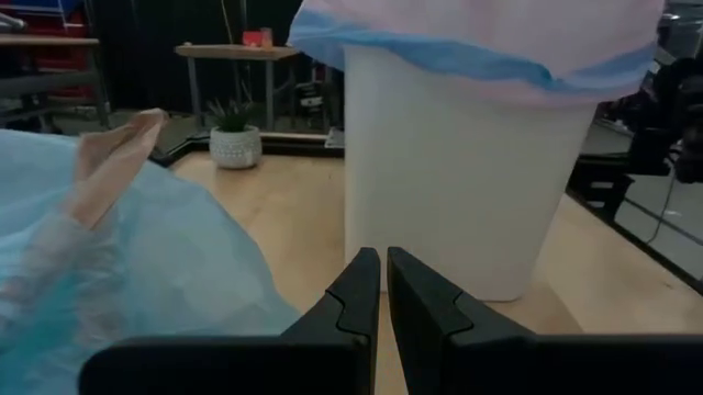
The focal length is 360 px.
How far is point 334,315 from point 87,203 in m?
0.112

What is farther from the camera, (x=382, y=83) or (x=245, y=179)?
(x=245, y=179)

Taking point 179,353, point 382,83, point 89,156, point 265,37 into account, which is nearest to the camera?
point 179,353

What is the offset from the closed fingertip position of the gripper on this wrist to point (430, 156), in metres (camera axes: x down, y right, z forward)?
(-0.054, 0.050, 0.169)

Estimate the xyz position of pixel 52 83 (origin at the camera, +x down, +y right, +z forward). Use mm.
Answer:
(-1041, -2690, 3135)

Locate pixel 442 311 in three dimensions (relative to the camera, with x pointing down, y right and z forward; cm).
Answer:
(2.1, 1.7, 6.7)

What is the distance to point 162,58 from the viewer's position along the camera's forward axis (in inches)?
153.80

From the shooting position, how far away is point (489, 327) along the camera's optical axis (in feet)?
0.196

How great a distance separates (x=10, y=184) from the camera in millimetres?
138

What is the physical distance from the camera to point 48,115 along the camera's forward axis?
11.355 feet

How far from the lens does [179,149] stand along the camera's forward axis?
0.721m

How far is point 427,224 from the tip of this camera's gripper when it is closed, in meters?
0.207

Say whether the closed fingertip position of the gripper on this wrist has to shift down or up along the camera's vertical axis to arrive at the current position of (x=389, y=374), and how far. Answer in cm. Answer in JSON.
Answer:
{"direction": "down", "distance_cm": 10.9}

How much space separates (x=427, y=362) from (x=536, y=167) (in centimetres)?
25.2

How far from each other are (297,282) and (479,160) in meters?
0.215

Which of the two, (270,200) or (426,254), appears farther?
(270,200)

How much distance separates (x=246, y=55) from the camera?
113.62 inches

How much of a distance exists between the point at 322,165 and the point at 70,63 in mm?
4030

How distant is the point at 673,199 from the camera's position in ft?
7.176

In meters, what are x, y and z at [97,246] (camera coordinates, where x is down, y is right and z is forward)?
(0.017, -0.093, 0.128)

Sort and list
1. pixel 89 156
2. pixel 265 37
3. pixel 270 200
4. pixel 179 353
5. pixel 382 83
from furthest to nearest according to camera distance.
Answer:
1. pixel 265 37
2. pixel 270 200
3. pixel 382 83
4. pixel 89 156
5. pixel 179 353

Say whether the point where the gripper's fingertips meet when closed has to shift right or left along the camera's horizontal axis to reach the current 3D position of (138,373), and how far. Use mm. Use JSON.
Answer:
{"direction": "left", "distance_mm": 32}

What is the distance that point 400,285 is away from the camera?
0.087 meters

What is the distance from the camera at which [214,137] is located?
635 millimetres

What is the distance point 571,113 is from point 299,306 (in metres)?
0.277

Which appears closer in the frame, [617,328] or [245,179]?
[617,328]

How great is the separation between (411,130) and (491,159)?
67mm
